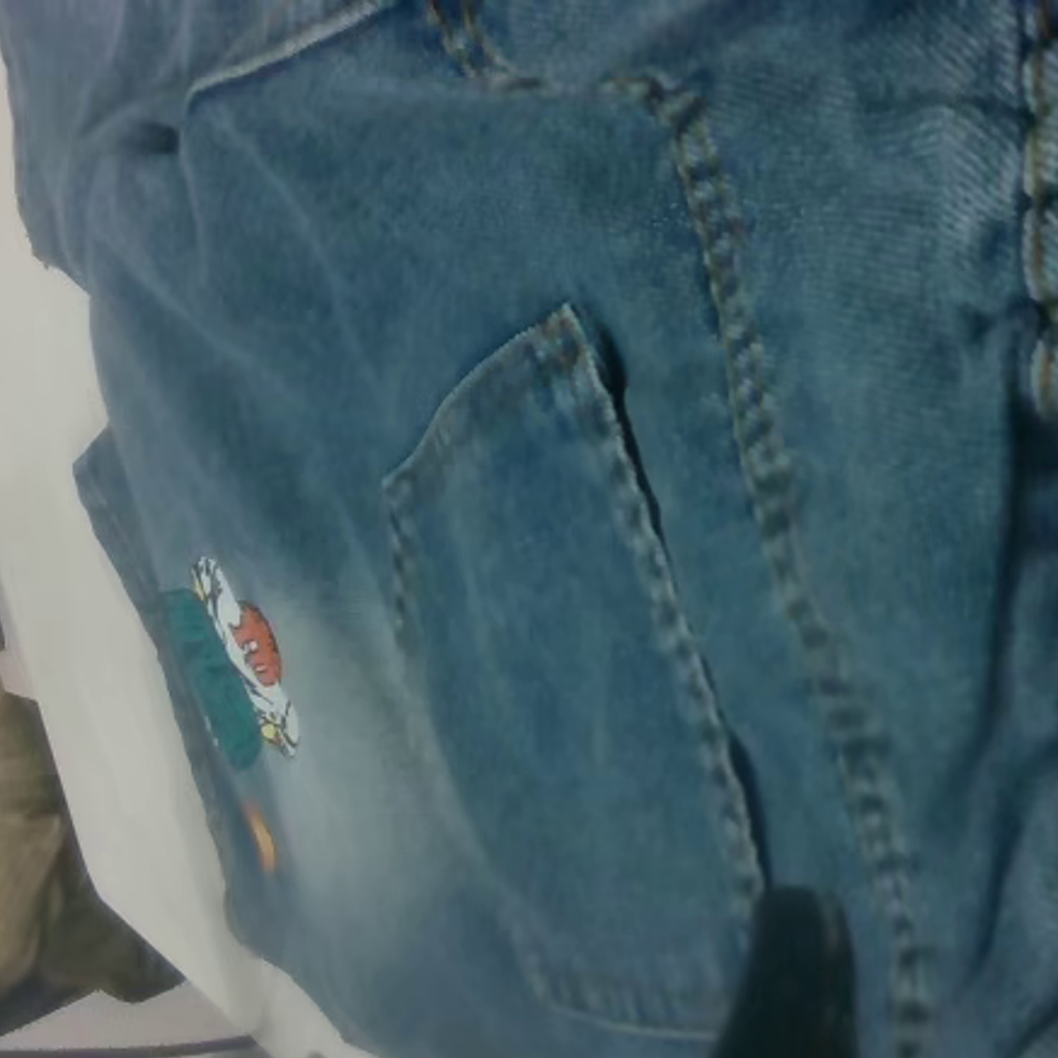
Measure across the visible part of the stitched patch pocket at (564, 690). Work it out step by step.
True span ≈ 12.1 cm
Edge pixels: (462, 382), (677, 1030)
Span in pixels = √((677 − 462)² + (1030 − 382)²) = 683 px
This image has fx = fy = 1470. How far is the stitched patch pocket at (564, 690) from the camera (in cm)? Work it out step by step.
Depth = focal length × true span ÷ span in pixels = 1470 × 12.1 ÷ 683 = 26.0 cm
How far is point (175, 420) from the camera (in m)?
0.369
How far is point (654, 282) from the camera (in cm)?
20.4
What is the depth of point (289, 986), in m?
0.535
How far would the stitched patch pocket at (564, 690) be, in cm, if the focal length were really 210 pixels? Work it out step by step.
Depth = focal length × true span ÷ span in pixels = 210 × 12.1 ÷ 683 = 3.7 cm
